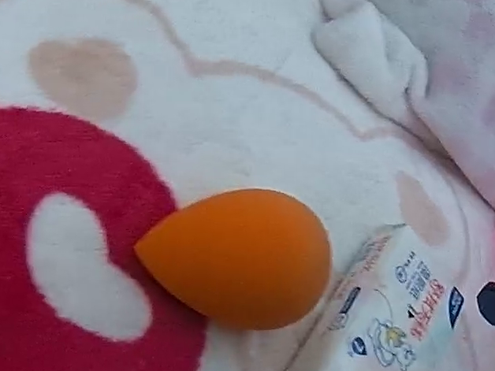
Which of the orange teardrop sponge at 241,261 or the white wipes pack at 395,324 does not have the other one to its left, from the camera's view? The orange teardrop sponge.
Moving the center of a region of interest from the orange teardrop sponge at 241,261 over to the white wipes pack at 395,324, is the horizontal move to the left or right? Right.
Treating the picture as a map oriented with south at the top, which is further south: the orange teardrop sponge at 241,261 or the white wipes pack at 395,324? The orange teardrop sponge.
